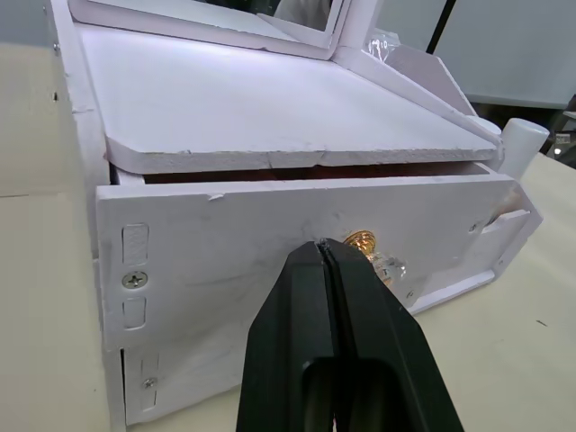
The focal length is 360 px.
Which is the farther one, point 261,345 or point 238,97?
point 238,97

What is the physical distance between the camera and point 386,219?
0.110m

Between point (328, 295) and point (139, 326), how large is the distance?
5.0cm

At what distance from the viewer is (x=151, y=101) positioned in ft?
0.345

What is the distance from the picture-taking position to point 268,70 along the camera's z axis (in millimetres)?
171

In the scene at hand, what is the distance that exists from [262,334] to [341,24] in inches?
8.23

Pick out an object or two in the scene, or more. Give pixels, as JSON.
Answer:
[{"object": "gold knob", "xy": [361, 241]}]

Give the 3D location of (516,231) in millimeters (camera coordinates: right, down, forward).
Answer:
(162, 12, 250)

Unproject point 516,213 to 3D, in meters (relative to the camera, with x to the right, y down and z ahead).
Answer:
(0.154, -0.001, 0.238)

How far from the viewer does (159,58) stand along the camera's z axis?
0.471ft

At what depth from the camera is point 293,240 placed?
3.80 inches

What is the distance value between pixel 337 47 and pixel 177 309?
0.647 feet

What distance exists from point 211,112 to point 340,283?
0.213ft

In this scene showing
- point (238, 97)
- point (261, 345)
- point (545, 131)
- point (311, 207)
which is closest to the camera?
point (261, 345)

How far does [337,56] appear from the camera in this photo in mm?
228

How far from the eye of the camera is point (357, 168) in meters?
0.112

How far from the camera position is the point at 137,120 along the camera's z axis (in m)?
0.091
